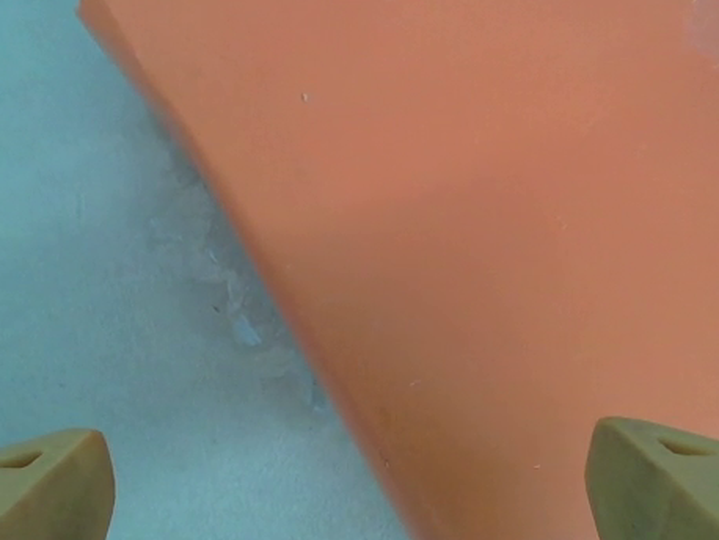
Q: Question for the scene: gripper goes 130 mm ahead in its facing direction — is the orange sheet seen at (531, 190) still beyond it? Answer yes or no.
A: no
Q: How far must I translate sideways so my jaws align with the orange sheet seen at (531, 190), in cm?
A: right: 4.6
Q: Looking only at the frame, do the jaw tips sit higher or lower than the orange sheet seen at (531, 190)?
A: lower
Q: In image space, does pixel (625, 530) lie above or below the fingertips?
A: below
